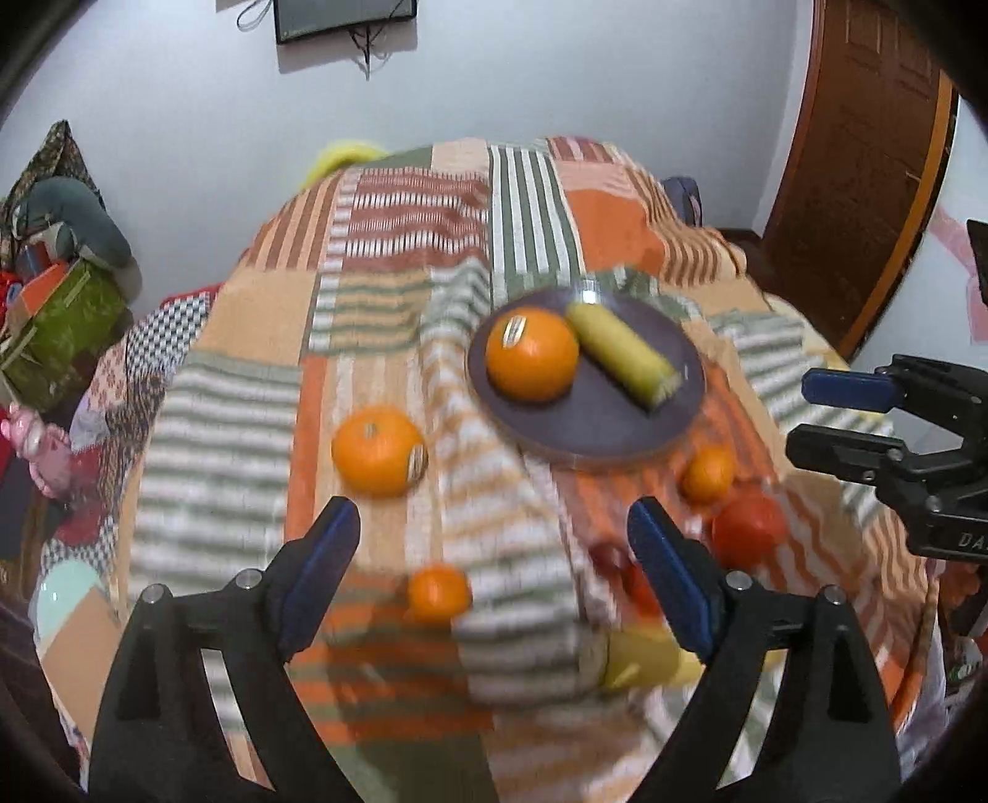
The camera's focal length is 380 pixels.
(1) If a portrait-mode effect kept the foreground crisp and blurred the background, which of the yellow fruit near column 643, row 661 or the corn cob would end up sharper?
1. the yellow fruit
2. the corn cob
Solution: 1
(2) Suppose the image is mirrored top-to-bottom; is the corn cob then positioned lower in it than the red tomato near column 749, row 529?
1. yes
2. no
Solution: 1
